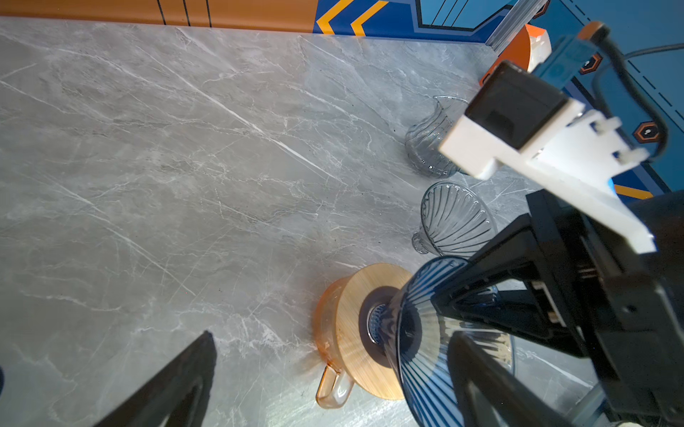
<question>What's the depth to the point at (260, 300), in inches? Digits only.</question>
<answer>10.9</answer>
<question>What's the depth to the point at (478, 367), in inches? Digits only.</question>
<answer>3.0</answer>
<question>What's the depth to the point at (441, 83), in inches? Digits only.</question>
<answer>21.9</answer>
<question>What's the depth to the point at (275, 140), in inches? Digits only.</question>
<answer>14.5</answer>
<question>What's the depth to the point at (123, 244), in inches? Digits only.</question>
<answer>10.3</answer>
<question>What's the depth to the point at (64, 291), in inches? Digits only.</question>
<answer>9.2</answer>
